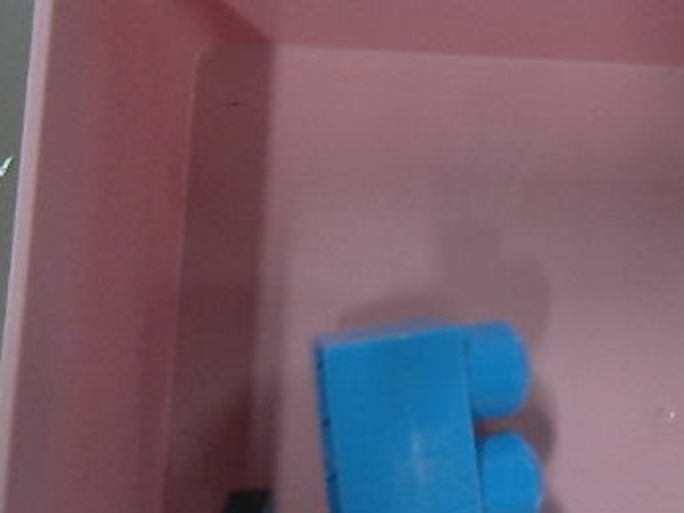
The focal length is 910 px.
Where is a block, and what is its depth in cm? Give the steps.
Position in the image: (420, 490)
Edge pixels: (330, 506), (540, 479)
Span in pixels = √((540 − 330)² + (506 − 479)²) = 212 px
Actual span ≈ 5.8 cm
Depth = focal length × actual span ÷ span in pixels = 910 × 5.8 ÷ 212 = 24.9 cm
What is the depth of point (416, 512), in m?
0.246
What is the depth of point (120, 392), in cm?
23.7
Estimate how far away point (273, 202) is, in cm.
28.8
